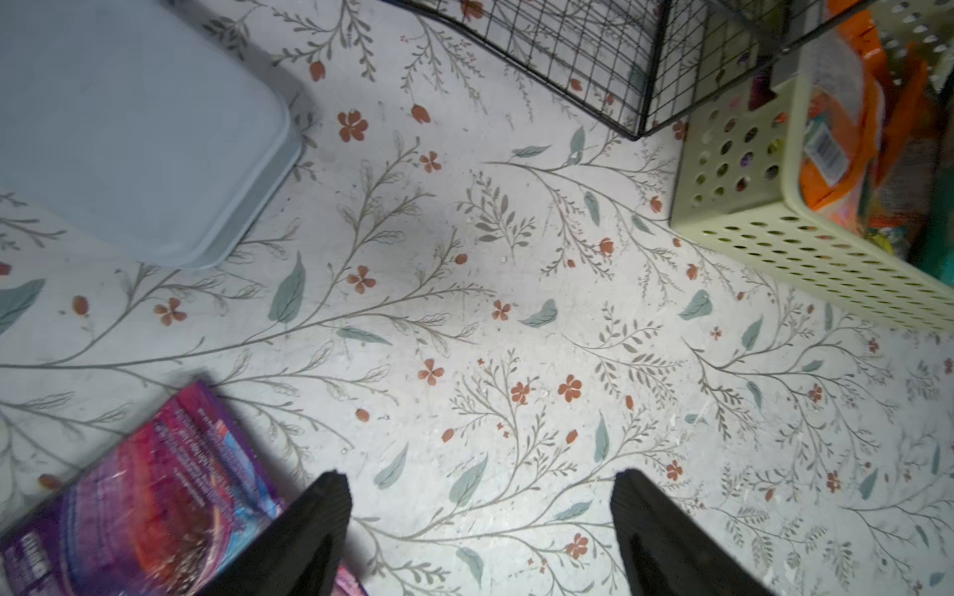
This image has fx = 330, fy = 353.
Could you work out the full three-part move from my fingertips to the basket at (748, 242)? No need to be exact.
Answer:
Go 0.18 m to the right, 0.02 m up and 0.15 m forward.
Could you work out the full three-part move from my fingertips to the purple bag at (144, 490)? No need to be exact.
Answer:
Go 0.14 m to the left, 0.04 m down and 0.03 m forward.
